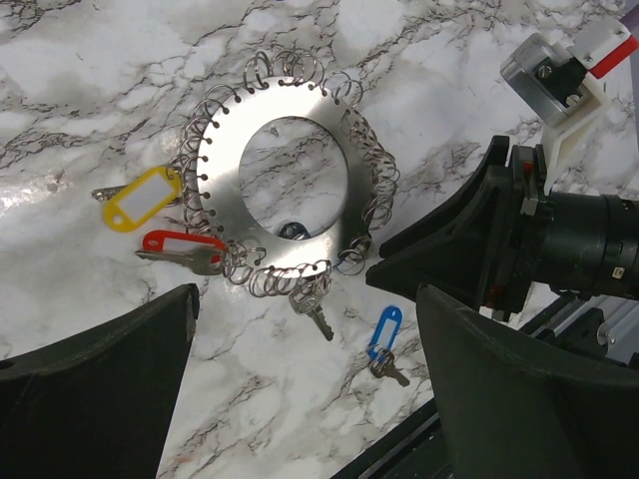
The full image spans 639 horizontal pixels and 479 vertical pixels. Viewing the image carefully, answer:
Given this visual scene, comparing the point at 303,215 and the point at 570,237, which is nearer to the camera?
the point at 570,237

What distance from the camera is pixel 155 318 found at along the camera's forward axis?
112 millimetres

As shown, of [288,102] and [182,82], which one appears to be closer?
[182,82]

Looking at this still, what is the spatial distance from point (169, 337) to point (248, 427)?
191mm

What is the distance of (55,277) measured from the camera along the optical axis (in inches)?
8.55

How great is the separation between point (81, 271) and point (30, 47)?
121 millimetres

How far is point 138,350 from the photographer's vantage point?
10.2 cm

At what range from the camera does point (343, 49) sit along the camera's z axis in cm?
29.0

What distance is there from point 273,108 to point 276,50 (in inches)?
1.55

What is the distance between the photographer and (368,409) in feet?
1.099

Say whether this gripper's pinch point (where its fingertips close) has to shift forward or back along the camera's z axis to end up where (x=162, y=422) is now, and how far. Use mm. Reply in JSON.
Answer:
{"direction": "back", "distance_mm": 32}

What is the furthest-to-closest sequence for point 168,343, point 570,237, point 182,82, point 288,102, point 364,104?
point 364,104
point 288,102
point 182,82
point 570,237
point 168,343

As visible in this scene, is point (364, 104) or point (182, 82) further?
point (364, 104)

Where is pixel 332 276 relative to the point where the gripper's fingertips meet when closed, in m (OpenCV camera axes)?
(0.015, 0.007, 0.155)

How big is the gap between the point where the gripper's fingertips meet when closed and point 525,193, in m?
0.127

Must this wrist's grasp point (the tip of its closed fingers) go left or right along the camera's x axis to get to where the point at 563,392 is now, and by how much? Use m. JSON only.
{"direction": "right", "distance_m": 0.044}

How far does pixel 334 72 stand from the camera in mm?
289

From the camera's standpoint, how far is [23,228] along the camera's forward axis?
0.208m

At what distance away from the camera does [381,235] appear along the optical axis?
324 millimetres

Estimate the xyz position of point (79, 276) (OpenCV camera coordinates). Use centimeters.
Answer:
(-14.0, 1.9, 22.3)

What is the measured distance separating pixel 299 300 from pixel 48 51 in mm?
212

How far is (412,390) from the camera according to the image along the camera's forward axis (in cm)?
35.8

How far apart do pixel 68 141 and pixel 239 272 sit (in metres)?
0.125

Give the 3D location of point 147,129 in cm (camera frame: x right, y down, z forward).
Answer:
(-10.5, -6.9, 23.2)

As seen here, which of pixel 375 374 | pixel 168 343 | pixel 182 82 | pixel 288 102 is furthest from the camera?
pixel 375 374

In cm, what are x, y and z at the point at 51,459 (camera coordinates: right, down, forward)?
(-5.0, 4.0, 7.1)

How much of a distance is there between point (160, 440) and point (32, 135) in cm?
18.1
